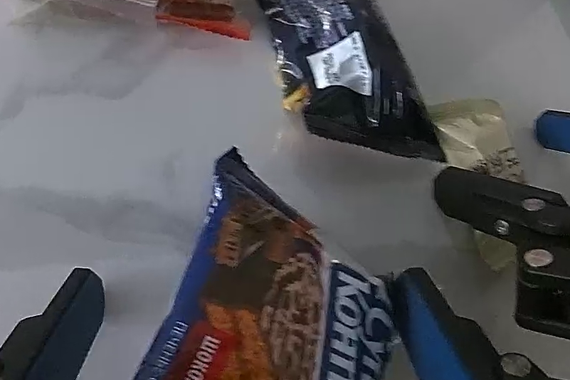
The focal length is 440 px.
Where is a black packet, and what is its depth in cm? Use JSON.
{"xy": [349, 70], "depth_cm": 14.3}
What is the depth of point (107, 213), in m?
0.127
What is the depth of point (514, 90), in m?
0.188
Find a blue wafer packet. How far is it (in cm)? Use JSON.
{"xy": [264, 354], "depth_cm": 8.6}
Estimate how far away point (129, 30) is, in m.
0.153
